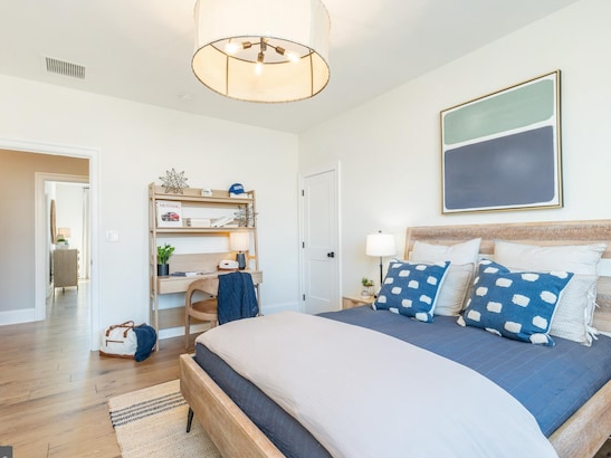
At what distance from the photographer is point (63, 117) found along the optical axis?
10.2 feet

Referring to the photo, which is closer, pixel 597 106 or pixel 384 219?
pixel 597 106

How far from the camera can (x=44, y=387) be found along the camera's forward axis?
243 cm

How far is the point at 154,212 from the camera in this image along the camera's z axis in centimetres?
339

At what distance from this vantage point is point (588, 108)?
83.9 inches

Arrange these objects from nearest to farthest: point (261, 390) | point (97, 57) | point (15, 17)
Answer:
point (261, 390) → point (15, 17) → point (97, 57)

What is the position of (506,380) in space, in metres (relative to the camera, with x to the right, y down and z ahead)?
(0.78, 0.59, 1.30)

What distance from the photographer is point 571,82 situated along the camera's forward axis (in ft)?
7.22

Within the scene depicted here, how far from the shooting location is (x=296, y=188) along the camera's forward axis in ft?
15.5

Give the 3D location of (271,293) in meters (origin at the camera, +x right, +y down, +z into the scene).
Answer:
(-0.46, 0.87, 4.42)

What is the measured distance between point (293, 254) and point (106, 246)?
2312 mm

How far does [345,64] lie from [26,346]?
421cm

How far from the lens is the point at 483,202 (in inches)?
103

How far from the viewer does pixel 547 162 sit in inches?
89.2

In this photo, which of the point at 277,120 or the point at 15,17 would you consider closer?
the point at 15,17

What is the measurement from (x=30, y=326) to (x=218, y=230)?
9.17ft

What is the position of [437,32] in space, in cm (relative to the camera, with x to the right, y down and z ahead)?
(95, -143, 244)

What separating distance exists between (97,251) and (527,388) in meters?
3.60

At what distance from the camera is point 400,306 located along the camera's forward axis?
2.28m

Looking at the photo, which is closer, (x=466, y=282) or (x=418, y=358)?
(x=418, y=358)

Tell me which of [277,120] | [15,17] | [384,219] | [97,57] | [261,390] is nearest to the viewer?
[261,390]

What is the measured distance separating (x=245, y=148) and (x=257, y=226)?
1.04 metres

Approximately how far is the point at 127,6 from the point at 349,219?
2767 millimetres
